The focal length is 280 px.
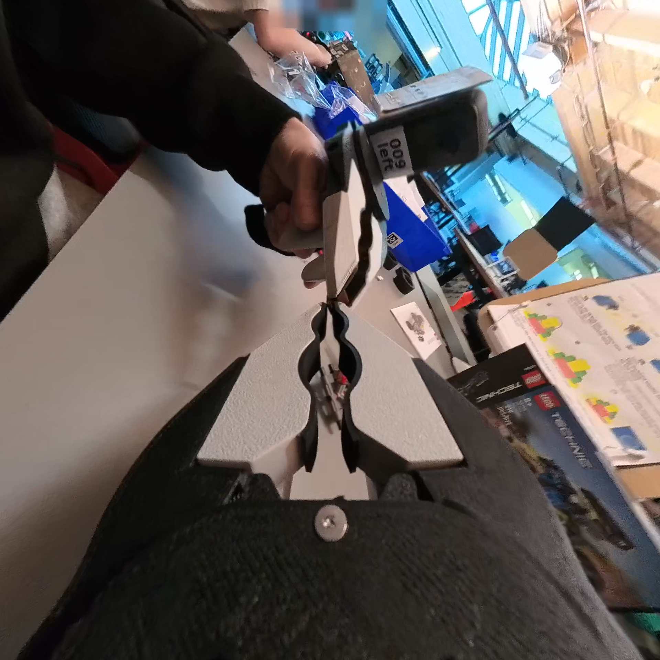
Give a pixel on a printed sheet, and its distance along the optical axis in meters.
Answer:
(589, 357), 0.430 meters

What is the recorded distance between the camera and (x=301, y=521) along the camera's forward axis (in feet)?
0.16

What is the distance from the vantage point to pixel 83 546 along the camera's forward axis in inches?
4.48

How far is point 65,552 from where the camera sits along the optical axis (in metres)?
0.11

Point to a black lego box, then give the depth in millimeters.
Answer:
[535,410], 331 millimeters

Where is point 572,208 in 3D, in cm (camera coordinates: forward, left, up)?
(166.2, -145.4, 72.9)

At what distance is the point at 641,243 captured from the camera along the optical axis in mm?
4991

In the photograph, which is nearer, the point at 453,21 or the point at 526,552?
the point at 526,552

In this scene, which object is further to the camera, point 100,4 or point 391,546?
point 100,4

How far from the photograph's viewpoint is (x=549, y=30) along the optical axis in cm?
391.0

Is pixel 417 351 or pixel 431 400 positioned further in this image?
pixel 417 351

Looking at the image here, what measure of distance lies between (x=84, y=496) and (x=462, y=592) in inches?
6.05

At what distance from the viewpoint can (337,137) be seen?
0.576 ft

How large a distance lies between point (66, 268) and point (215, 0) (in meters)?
1.24

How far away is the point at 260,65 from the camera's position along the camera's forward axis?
734mm

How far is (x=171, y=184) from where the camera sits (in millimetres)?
261

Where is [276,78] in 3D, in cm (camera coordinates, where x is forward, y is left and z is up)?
(74.4, 14.5, 67.7)

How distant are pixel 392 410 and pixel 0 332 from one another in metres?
0.18

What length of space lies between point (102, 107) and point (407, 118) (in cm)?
24.4
